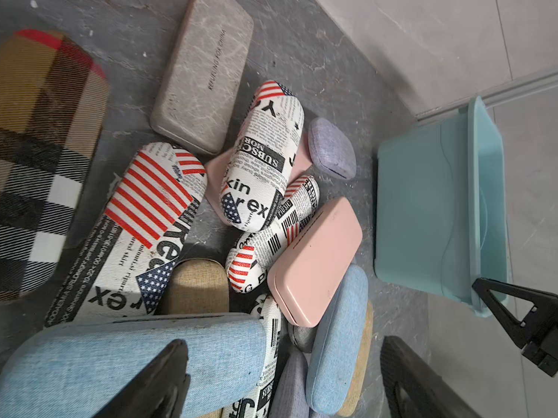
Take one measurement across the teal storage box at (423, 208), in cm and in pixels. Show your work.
True size ~ 24.8 cm
Opposite edges: (377, 210), (505, 205)
Size in pixels = sqrt((505 - 377)**2 + (210 - 205)**2) = 128 px
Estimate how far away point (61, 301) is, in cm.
15.8
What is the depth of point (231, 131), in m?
0.292
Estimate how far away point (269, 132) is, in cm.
24.5
